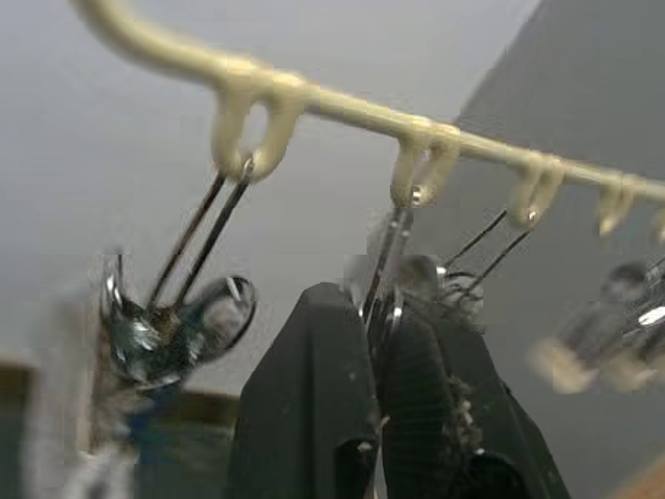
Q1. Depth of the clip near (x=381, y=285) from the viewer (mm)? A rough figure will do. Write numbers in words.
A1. ninety-eight millimetres

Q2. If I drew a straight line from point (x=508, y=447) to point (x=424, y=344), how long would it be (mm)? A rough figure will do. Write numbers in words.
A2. eighteen millimetres

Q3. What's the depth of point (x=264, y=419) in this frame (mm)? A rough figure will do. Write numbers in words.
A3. sixty-eight millimetres

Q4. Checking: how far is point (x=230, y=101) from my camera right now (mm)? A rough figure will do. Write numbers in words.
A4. one hundred seventeen millimetres

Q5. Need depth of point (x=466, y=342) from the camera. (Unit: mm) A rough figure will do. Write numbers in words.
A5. eighty millimetres

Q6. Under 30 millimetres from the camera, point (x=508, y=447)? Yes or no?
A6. no

